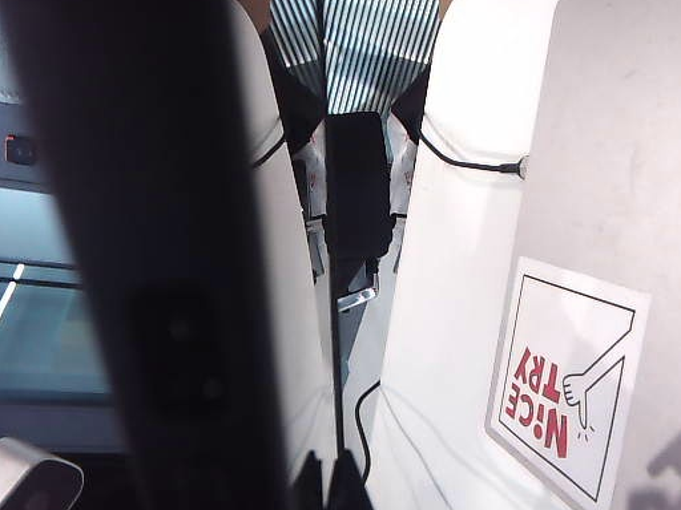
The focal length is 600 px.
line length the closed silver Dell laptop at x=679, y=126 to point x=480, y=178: 7.3 inches
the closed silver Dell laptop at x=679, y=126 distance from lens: 8.4 inches
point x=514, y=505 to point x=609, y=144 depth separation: 2.3 inches
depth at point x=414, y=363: 18.3 inches
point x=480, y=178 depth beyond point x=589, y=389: 6.0 inches
